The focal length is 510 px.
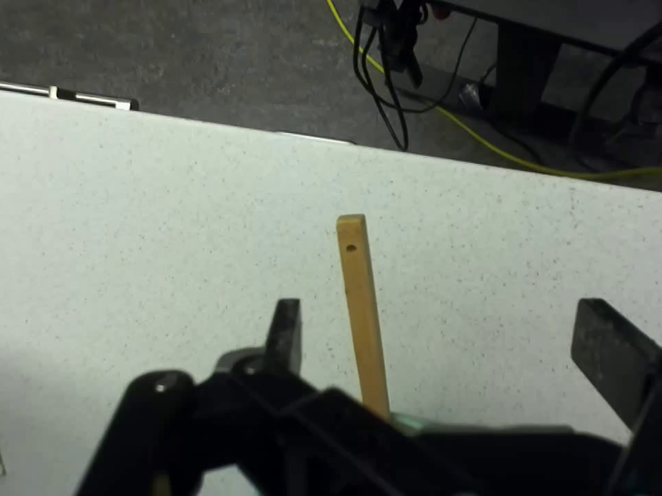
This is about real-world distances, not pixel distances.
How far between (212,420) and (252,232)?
12.61 inches

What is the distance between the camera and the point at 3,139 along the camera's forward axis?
507 millimetres

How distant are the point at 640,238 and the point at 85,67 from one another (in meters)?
1.743

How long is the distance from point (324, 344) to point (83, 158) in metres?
0.286

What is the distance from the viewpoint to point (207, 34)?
1.478 m

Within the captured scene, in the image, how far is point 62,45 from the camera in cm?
166.8

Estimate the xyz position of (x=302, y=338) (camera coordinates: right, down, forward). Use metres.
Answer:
(-0.023, 0.074, 0.414)

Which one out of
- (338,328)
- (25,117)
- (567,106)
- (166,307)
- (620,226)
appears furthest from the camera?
(567,106)

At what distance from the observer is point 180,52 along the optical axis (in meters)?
1.514

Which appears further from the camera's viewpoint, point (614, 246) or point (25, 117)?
point (25, 117)

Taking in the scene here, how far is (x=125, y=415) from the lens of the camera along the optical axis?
9.9 centimetres

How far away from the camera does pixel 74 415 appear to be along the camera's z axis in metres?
0.491

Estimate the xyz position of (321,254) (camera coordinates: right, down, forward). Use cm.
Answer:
(-0.8, 0.5, 40.6)

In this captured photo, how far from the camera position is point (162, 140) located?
45.0cm

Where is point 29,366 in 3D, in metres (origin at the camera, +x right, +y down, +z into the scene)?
(-0.299, 0.117, 0.505)

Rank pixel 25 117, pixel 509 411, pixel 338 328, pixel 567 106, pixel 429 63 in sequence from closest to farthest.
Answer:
1. pixel 509 411
2. pixel 338 328
3. pixel 25 117
4. pixel 567 106
5. pixel 429 63

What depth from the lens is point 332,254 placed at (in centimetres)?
40.3

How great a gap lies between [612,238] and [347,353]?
208 millimetres

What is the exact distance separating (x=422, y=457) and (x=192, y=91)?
5.170 feet

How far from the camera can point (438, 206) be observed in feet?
1.234

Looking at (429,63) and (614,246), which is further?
(429,63)

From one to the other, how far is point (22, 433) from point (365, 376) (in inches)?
17.29

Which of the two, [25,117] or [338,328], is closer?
[338,328]
